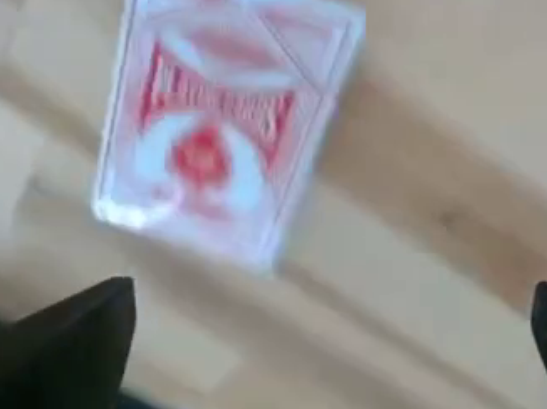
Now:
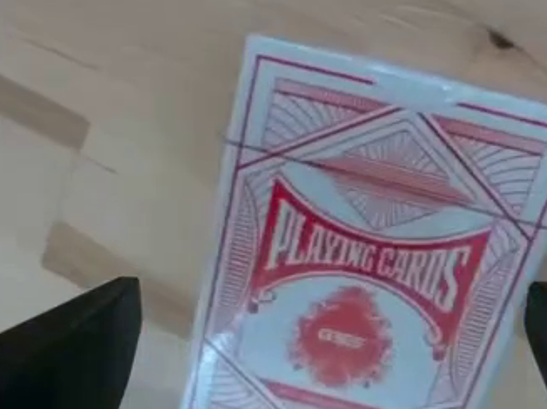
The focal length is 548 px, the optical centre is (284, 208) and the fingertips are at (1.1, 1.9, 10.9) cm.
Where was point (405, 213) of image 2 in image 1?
[242, 73]
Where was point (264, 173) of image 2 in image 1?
[148, 35]
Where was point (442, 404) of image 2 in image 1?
[266, 207]
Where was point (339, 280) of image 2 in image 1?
[199, 117]
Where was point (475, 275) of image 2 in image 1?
[286, 120]
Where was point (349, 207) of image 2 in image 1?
[204, 65]
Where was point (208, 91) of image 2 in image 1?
out of view
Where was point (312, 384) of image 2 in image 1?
[181, 189]
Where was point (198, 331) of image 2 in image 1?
[104, 150]
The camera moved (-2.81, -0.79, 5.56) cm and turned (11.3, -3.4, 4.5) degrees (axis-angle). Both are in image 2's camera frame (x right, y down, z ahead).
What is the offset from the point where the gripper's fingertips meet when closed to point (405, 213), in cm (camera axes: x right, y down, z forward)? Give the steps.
Same point in image 1: (242, 73)
Lens distortion: small
With the camera's turn undone = (242, 73) rotated by (-11.3, 3.4, -4.5) degrees = (269, 186)
Shift in x = 269 − 405 = -136 px
Pixels from centre = 269 − 284 = -15 px
Depth = (focal length × move right − pixels from centre × move ahead) ÷ shift = (548 × (-2.81) − (-15) × 5.56) ÷ (-136) = (-1539.88 − (-83.4)) ÷ (-136) = -1456.48 ÷ (-136) = 10.7 cm
Right of the camera = (x − centre x) × depth ÷ focal length = (405 − 284) × 10.7 ÷ 548 = 2.4 cm
Down from the camera = (y − centre y) × depth ÷ focal length = (213 − 208) × 10.7 ÷ 548 = 0.1 cm
Offset = (right, down, depth) − fingertips = (2.4, 0.1, 10.7) − (1.1, 1.9, 10.9) = (1.3, -1.8, -0.2) cm
Between the fingers? maybe
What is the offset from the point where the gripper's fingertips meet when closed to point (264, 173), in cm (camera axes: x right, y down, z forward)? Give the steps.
Same point in image 1: (148, 35)
Lens distortion: small
With the camera's turn undone = (148, 35) rotated by (-11.3, 3.4, -4.5) degrees = (178, 159)
Shift in x = 178 − 264 = -86 px
Pixels from centre = 178 − 284 = -106 px
Depth = (focal length × move right − pixels from centre × move ahead) ÷ shift = (548 × (-2.81) − (-106) × 5.56) ÷ (-86) = (-1539.88 − (-589.36)) ÷ (-86) = -950.52 ÷ (-86) = 11.1 cm
Right of the camera = (x − centre x) × depth ÷ focal length = (264 − 284) × 11.1 ÷ 548 = -0.4 cm
Down from the camera = (y − centre y) × depth ÷ focal length = (173 − 208) × 11.1 ÷ 548 = -0.7 cm
Offset = (right, down, depth) − fingertips = (-0.4, -0.7, 11.1) − (1.1, 1.9, 10.9) = (-1.5, -2.6, 0.2) cm
Between the fingers? no
